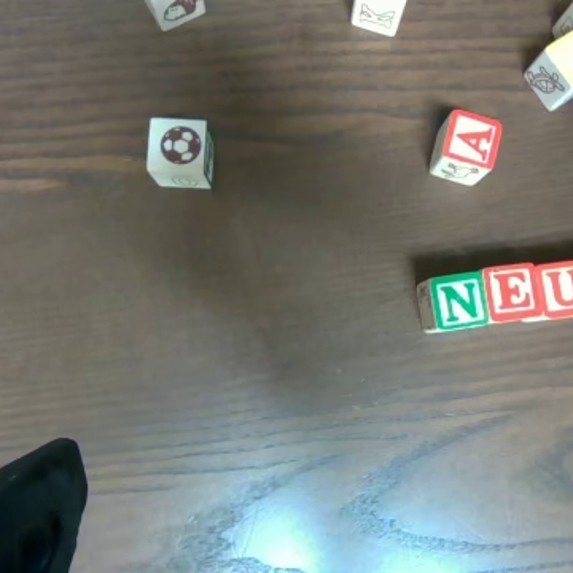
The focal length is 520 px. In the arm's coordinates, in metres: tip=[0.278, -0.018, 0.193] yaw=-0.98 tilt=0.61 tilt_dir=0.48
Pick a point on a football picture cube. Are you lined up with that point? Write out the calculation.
Football picture cube: at (180, 152)
Spot straight below the gripper: (300, 399)
Gap right in the image ≈ -0.067 m
Gap up in the image ≈ 0.130 m
Image right, in the arm's axes = (cos(yaw), sin(yaw)) = (cos(-0.98), sin(-0.98)) = (0.557, -0.830)
Image up, in the arm's axes = (-sin(yaw), cos(yaw)) = (0.830, 0.557)
Move = gap right * image right + gap up * image up = -0.067 * (0.557, -0.830) + 0.130 * (0.830, 0.557) = (0.071, 0.128) m
Goal = tip + move = (0.278, -0.018) + (0.071, 0.128) = (0.349, 0.110) m
Length of the move = sqrt(0.071^2 + 0.128^2) = 0.146 m
Lined up (within 0.02 m)? 0.146 >= 0.02, so no
